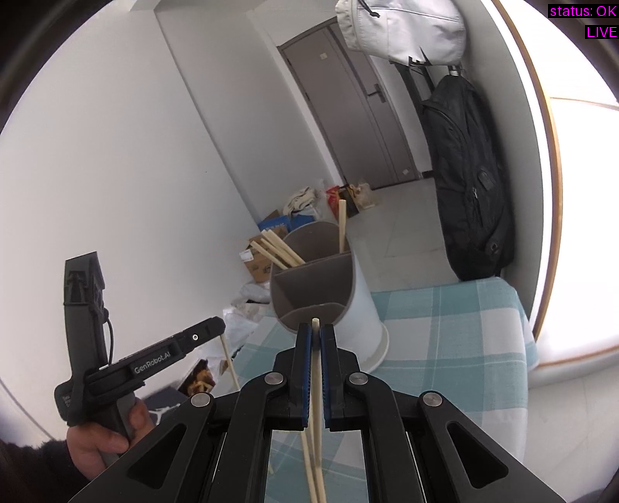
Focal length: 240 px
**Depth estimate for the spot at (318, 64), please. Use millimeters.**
1797 millimetres

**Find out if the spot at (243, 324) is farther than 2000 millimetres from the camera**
No

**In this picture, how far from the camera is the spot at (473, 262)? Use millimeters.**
433 millimetres

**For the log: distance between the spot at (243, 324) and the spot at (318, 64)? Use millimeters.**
2521 millimetres

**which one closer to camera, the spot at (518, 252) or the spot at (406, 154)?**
The spot at (518, 252)

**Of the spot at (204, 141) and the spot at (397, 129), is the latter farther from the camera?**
Yes

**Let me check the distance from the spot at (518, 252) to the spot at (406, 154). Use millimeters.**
2147 millimetres

